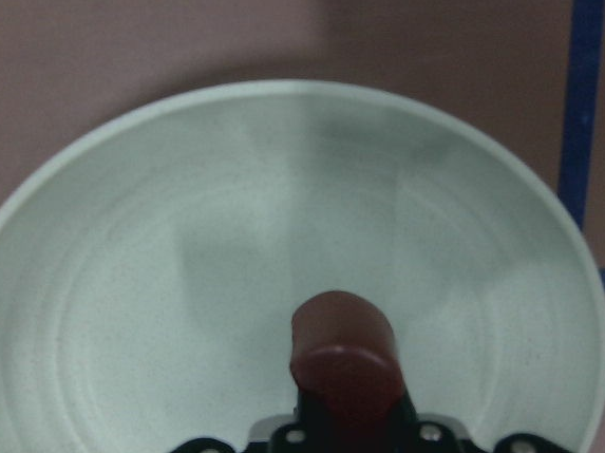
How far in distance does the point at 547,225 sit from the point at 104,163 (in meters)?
0.121

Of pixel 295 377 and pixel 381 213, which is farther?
pixel 381 213

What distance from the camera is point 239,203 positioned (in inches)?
5.85

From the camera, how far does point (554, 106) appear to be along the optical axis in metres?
0.147

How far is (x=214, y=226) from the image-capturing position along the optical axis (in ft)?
0.495

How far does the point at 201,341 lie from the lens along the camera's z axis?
16.4 cm

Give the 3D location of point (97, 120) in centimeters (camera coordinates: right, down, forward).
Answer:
(-5.9, -3.1, 14.2)

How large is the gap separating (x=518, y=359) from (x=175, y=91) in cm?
14.1

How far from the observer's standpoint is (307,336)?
0.452 feet

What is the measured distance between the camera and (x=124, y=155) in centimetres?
12.6

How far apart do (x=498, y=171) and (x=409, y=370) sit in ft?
0.263

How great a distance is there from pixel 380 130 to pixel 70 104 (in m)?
0.088

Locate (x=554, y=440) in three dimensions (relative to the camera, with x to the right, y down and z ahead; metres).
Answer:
(0.086, 0.073, 0.166)

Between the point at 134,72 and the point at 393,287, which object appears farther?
the point at 393,287

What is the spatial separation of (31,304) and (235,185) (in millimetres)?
71

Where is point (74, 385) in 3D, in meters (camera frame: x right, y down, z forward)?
(-0.076, 0.053, 0.165)

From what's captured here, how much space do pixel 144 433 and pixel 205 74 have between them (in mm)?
125

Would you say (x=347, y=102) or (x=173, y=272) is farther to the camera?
(x=173, y=272)

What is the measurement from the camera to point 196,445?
4.24 inches

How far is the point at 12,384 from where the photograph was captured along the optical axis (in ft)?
0.507

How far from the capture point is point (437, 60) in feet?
0.462
